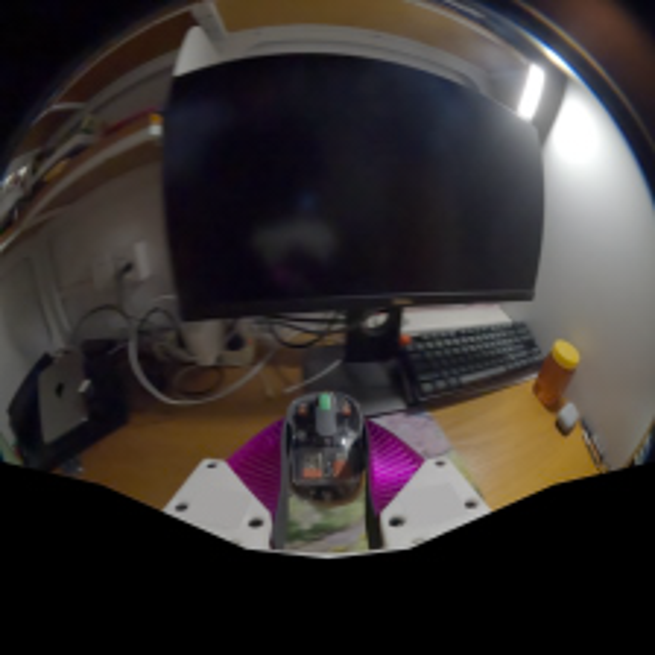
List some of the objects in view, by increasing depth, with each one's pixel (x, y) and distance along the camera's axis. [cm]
- mouse pad: [311, 527], 22.9 cm
- black computer monitor: [293, 182], 23.0 cm
- black keyboard: [443, 364], 40.0 cm
- white wall outlet: [138, 261], 43.6 cm

